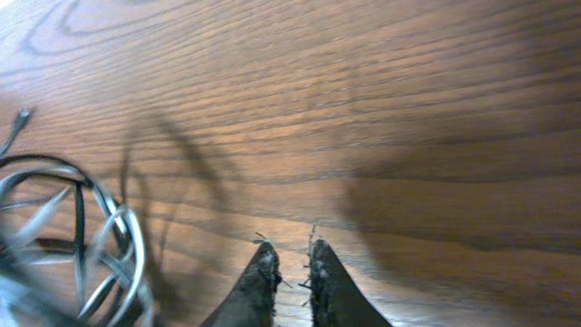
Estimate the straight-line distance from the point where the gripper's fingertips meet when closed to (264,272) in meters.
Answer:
0.017

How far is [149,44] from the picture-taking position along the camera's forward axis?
9.58 inches

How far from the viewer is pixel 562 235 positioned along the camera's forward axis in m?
0.103

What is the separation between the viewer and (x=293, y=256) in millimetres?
147

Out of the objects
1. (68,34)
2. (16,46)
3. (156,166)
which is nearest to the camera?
(156,166)

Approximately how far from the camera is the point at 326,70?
160 millimetres

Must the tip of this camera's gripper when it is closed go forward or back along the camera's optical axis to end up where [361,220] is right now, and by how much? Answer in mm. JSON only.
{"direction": "forward", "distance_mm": 40}

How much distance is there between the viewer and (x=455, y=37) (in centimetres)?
13.3

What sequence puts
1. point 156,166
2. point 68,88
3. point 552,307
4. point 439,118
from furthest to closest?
1. point 68,88
2. point 156,166
3. point 439,118
4. point 552,307

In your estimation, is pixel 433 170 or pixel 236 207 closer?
pixel 433 170

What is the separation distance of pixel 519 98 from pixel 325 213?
0.094 metres

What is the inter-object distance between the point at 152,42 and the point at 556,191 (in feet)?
0.895

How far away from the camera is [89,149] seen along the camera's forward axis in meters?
0.252

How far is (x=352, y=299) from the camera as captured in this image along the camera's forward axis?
62 mm

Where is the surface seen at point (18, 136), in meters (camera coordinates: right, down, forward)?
(-0.298, -0.028, 0.323)

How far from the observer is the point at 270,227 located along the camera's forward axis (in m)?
0.156

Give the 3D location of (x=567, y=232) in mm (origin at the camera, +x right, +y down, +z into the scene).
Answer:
(98, 25, 102)

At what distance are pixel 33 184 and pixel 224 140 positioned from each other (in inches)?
9.34

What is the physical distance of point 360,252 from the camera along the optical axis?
13.2cm

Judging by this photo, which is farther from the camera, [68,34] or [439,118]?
[68,34]

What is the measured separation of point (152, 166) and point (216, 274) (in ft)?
0.308

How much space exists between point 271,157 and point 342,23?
84mm

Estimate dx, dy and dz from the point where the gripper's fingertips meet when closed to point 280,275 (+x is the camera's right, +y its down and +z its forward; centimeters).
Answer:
(-0.3, 2.2, 5.3)

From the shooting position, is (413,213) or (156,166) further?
(156,166)

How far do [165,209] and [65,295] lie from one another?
0.398 ft

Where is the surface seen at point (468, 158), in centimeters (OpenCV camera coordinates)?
(7.5, -0.1, 12.0)

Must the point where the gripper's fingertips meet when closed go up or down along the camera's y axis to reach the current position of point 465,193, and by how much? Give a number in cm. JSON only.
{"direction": "up", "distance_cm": 2.2}
